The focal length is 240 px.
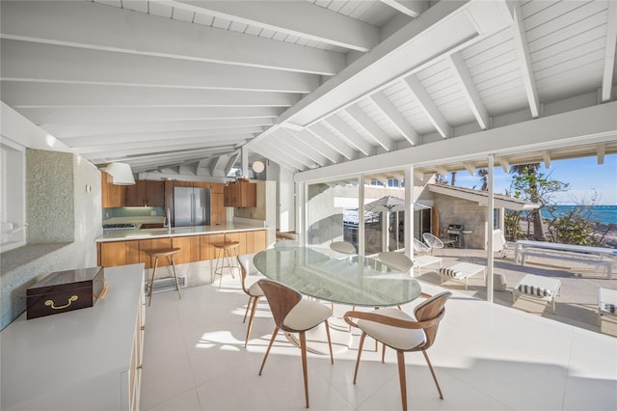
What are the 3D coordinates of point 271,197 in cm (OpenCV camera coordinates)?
(-82, -18, 521)

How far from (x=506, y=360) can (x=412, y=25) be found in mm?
2988

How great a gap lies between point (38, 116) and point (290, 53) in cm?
239

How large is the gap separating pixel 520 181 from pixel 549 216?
1.72 feet

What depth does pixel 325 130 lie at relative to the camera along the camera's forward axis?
4.60m

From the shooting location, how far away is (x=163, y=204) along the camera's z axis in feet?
22.2

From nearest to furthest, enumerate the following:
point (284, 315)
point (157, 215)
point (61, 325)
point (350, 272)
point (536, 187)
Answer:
point (61, 325) < point (284, 315) < point (350, 272) < point (536, 187) < point (157, 215)

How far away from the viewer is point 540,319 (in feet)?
9.23

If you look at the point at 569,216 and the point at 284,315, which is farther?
the point at 569,216

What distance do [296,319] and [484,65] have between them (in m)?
3.09

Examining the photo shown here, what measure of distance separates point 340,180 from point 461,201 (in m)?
2.69

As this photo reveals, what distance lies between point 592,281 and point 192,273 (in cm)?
546

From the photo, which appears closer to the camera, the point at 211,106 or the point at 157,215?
the point at 211,106

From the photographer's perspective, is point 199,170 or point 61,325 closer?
point 61,325

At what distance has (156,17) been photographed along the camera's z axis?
1.66m

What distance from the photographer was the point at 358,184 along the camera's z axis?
5184 mm

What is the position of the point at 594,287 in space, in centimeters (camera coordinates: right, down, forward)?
(324, 92, 266)

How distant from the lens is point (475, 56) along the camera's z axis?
92.7 inches

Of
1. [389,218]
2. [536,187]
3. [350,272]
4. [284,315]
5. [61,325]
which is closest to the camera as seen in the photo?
[61,325]

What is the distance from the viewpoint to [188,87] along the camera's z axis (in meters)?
2.18

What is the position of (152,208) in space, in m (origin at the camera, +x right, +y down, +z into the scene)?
(-4.61, 0.10, 6.96)

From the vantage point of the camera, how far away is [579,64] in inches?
83.8

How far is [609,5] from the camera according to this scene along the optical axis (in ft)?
5.43
